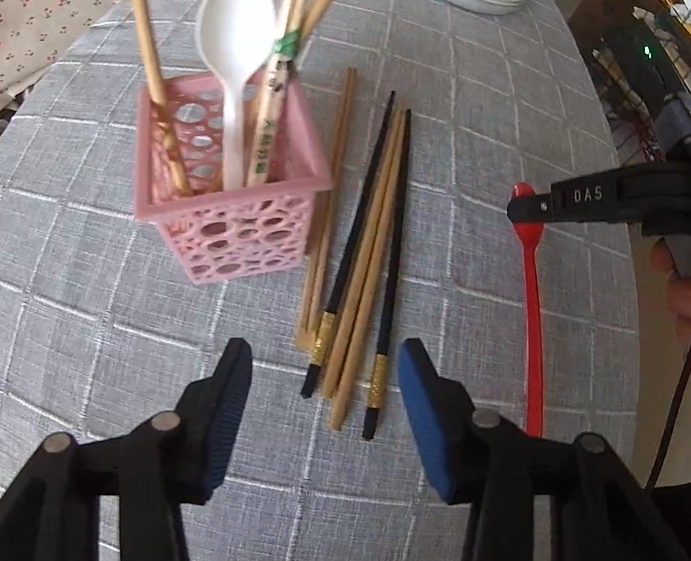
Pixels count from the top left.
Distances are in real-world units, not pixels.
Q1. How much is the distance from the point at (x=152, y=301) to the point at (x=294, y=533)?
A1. roughly 16.4 centimeters

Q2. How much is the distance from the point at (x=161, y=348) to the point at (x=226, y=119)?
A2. roughly 13.4 centimeters

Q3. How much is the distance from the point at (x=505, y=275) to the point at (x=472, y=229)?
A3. roughly 4.1 centimeters

